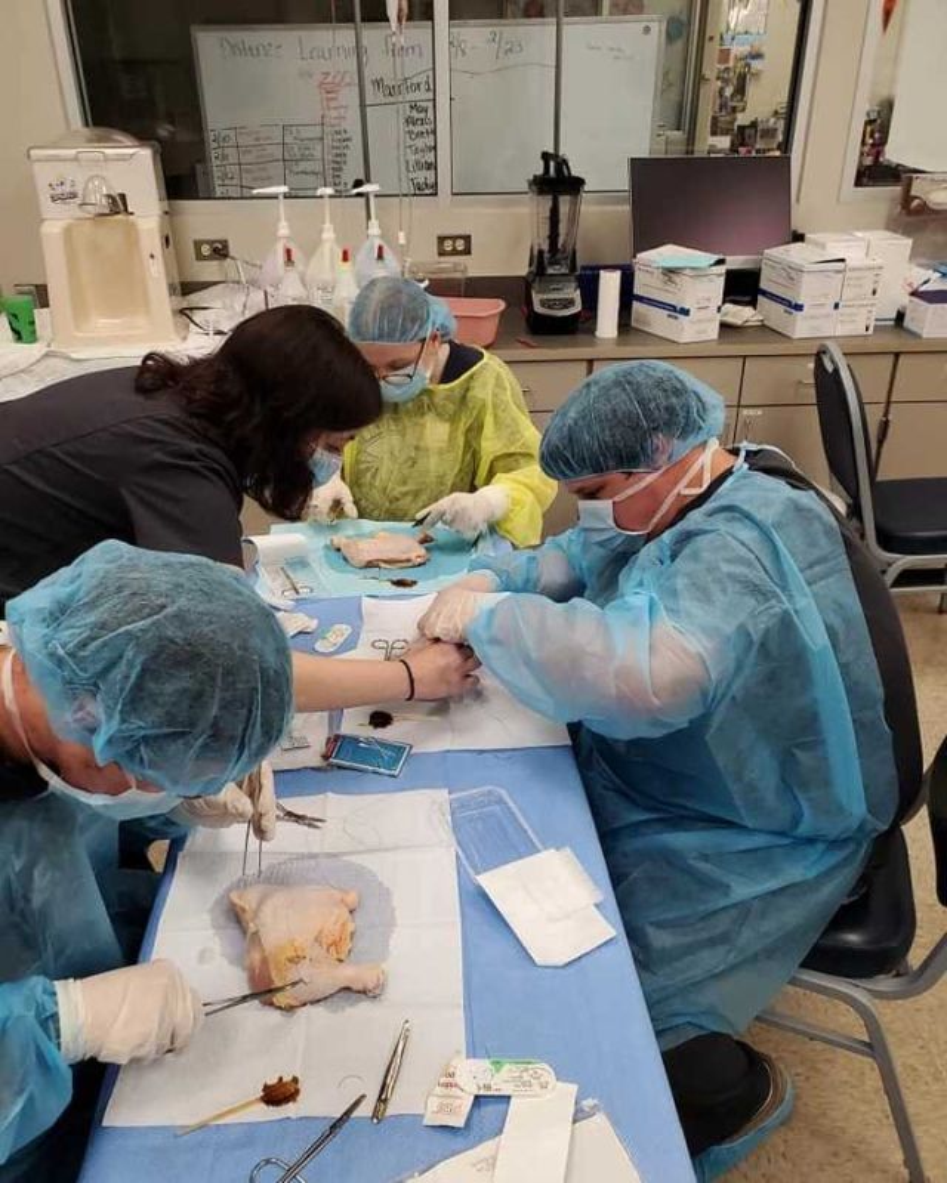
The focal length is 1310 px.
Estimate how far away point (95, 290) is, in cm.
341.7
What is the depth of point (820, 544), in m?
1.730
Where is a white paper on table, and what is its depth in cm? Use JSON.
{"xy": [335, 1022], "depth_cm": 143.3}
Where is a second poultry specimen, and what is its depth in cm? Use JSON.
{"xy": [302, 942], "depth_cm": 148.6}
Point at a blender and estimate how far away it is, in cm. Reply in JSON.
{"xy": [554, 249], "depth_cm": 369.3}
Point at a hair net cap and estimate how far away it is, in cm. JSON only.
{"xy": [629, 422], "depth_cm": 179.7}
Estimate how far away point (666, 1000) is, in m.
1.757
